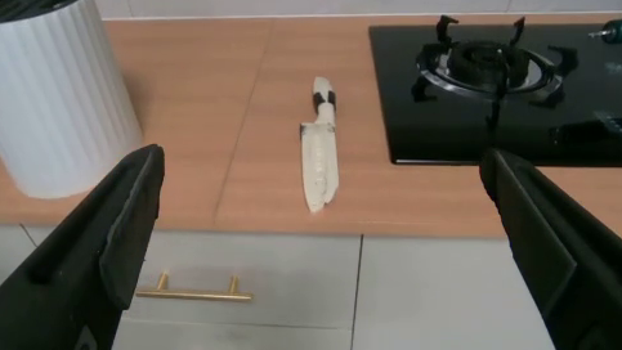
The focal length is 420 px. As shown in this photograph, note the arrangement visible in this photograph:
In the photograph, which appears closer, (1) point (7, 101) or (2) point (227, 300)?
(1) point (7, 101)

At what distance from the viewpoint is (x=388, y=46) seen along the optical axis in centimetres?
74.2

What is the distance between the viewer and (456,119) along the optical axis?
0.57m

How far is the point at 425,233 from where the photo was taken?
45.4 cm

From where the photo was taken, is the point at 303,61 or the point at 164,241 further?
the point at 303,61

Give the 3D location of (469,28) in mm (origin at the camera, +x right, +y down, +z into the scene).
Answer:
(302, -280, 806)

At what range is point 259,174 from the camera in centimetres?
48.8

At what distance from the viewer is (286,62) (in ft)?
2.32

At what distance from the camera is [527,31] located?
0.78 meters

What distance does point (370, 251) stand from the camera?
1.677 ft

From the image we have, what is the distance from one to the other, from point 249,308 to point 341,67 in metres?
0.41

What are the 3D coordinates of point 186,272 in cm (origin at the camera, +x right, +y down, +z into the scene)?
(-16.9, 13.1, 55.6)

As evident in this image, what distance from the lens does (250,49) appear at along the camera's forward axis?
752 mm

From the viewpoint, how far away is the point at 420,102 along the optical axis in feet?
1.98

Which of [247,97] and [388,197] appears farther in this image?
[247,97]

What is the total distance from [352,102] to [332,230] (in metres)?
0.23

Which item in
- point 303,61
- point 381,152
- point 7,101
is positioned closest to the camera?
point 7,101

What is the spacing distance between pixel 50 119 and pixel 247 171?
0.21 m

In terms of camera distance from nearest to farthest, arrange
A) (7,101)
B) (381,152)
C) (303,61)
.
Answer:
(7,101)
(381,152)
(303,61)

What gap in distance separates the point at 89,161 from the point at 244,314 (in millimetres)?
327

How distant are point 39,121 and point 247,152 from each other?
8.94 inches

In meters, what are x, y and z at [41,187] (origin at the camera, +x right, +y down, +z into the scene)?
(-0.306, 0.014, 0.459)

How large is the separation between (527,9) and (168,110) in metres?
0.78
